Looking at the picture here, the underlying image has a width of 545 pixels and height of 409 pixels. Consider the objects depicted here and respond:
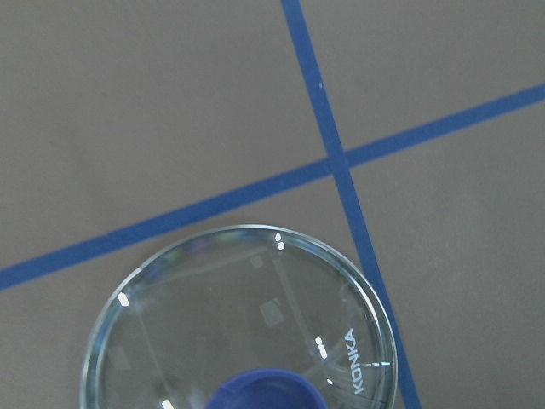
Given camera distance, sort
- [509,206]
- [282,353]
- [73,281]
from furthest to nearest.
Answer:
[509,206], [282,353], [73,281]

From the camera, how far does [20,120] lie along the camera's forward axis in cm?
19.6

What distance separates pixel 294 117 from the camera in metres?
0.221

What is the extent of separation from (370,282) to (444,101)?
0.384 ft

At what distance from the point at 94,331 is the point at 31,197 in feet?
0.251

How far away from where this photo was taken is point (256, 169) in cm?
21.9

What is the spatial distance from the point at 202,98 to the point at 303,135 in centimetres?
5.9

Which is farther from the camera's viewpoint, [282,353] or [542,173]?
[542,173]

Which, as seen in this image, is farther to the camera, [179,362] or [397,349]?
[397,349]

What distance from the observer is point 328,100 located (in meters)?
0.224

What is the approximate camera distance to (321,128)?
22.4 centimetres

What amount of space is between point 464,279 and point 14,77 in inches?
10.88

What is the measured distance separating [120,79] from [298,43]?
97 millimetres

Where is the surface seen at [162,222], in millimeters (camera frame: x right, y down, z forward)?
(-59, 9, 212)

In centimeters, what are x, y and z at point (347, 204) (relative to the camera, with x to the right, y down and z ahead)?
(4.3, -0.1, 23.0)

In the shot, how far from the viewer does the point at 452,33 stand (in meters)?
0.235

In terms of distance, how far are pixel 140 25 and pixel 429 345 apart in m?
0.249

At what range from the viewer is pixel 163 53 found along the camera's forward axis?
206 millimetres

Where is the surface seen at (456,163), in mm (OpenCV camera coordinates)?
(112, -26, 242)

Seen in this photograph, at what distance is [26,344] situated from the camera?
20.5 centimetres

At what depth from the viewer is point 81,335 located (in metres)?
0.209

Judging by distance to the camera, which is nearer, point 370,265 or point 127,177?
point 127,177

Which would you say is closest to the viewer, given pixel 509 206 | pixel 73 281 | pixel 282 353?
pixel 73 281
